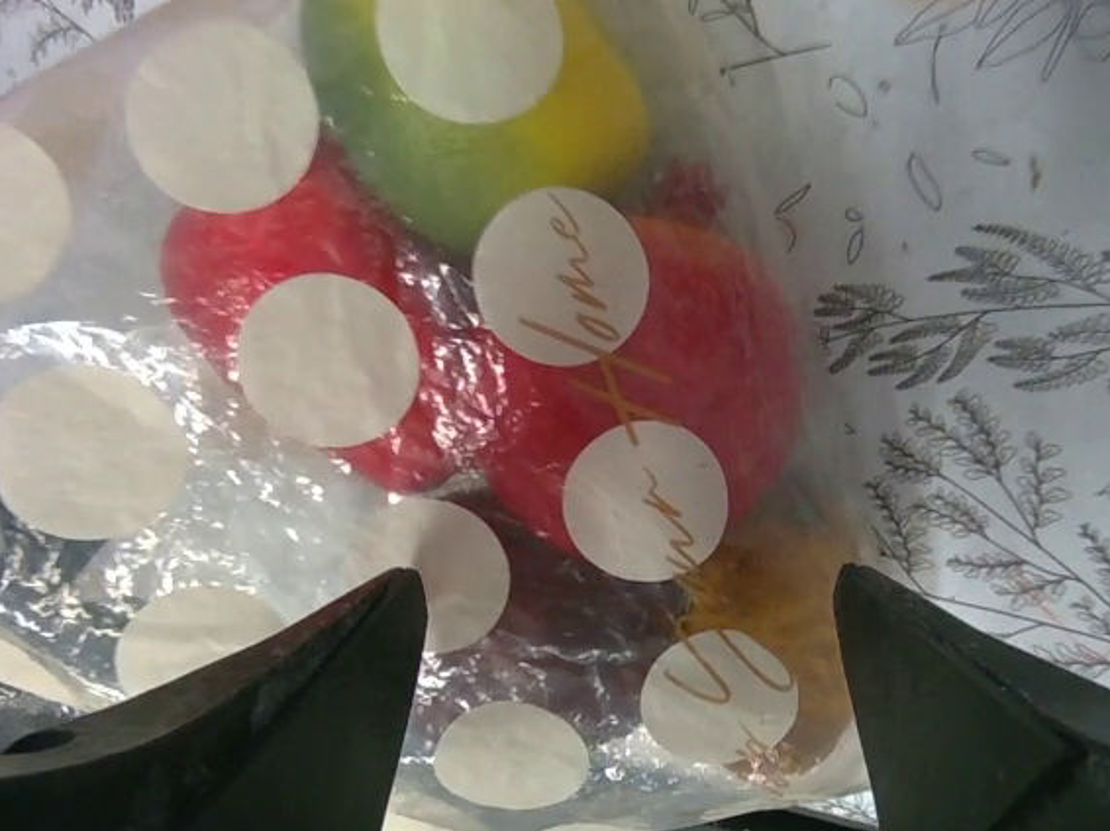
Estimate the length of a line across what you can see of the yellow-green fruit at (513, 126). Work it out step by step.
Physical size ≈ 5.1 cm
Endpoints: (328, 126), (648, 126)
Size in the image = 648 − 328 = 320 px
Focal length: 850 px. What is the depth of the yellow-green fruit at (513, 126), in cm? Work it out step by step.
Distance from the camera = focal length × physical size / size in the image = 850 × 5.1 / 320 = 13.5 cm
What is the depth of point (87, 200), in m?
0.134
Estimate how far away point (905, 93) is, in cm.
17.5
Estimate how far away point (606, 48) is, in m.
0.140
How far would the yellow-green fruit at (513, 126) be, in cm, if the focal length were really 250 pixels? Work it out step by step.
Distance from the camera = focal length × physical size / size in the image = 250 × 5.1 / 320 = 4.0 cm
